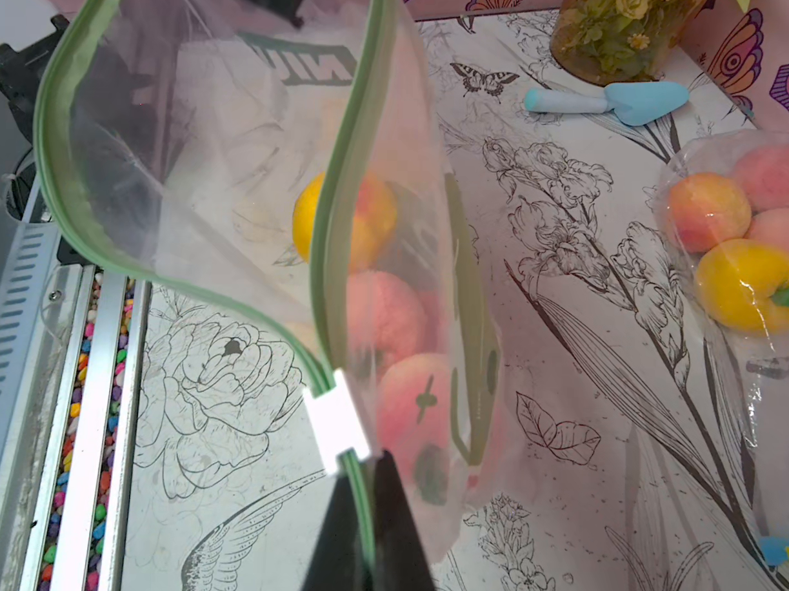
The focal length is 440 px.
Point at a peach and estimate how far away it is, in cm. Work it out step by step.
Position in the image: (709, 209)
Edges: (705, 173), (713, 246)
Size in the image = √((713 - 705)² + (246 - 173)²) = 73 px
True size ≈ 6.4 cm
Distance = focal length × true size / size in the image = 440 × 6.4 / 73 = 38.6 cm
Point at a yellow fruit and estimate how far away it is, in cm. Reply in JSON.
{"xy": [744, 271], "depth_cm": 34.7}
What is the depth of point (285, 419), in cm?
33.9
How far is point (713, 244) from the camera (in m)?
0.381
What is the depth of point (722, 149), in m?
0.410
